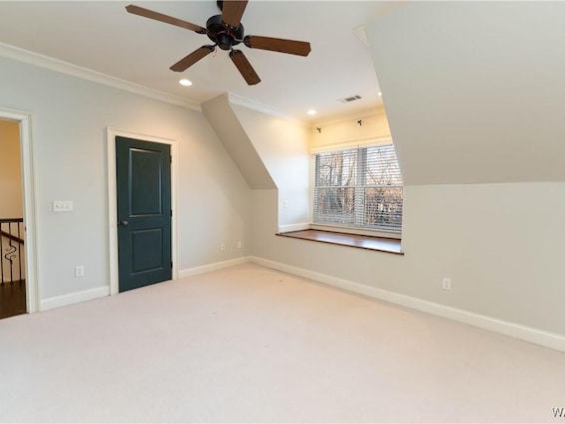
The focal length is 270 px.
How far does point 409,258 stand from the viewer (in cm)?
319

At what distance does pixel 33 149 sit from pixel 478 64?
162 inches

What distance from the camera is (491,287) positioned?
8.82 feet

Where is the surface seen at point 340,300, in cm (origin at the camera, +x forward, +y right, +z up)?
(334, 71, -108)

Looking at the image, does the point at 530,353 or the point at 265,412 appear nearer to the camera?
the point at 265,412

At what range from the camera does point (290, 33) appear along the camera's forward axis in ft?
7.65

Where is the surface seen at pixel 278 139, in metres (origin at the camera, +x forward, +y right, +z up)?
(4.61, -0.08, 1.22)

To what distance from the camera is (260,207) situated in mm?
4988

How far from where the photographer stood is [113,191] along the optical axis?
3395mm

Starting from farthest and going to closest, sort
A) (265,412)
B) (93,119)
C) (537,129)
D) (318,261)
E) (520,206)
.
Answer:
(318,261) > (93,119) > (520,206) > (537,129) > (265,412)

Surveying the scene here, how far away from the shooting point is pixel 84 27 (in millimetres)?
2283

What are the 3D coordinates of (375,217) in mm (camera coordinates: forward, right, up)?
(4463, 1514, -89)

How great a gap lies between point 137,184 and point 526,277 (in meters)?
4.41

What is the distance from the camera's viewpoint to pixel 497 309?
2.66m

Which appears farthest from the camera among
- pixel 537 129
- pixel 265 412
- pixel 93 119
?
pixel 93 119

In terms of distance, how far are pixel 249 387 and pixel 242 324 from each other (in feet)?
2.89

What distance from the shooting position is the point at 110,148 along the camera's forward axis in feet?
10.9

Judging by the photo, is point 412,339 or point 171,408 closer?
point 171,408

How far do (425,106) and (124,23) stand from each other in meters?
2.64

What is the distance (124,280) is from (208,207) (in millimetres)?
1568

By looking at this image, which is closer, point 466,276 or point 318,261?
point 466,276

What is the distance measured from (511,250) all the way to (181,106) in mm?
4343

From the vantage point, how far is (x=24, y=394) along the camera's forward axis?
67.6 inches
